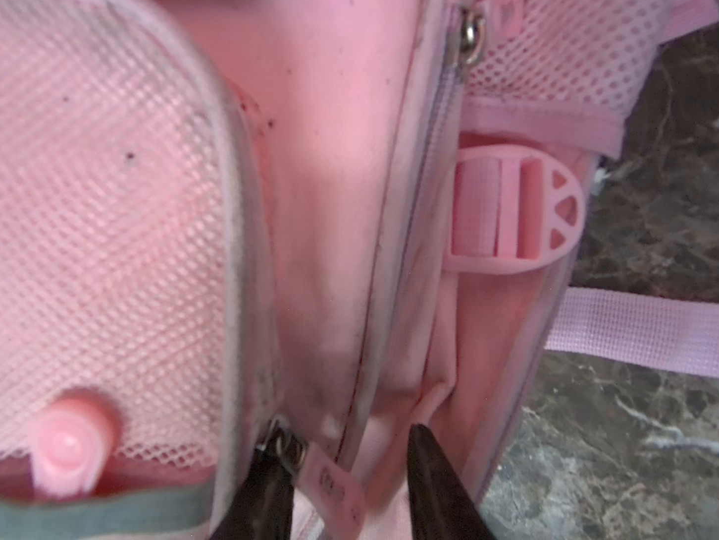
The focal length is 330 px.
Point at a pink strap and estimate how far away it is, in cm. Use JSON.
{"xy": [697, 338], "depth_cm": 12.1}
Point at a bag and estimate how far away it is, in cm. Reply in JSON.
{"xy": [116, 140], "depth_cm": 5.7}
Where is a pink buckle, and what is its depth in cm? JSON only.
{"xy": [519, 210], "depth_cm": 8.5}
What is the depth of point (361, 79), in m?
0.071
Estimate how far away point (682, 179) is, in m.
0.129
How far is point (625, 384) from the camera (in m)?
0.135
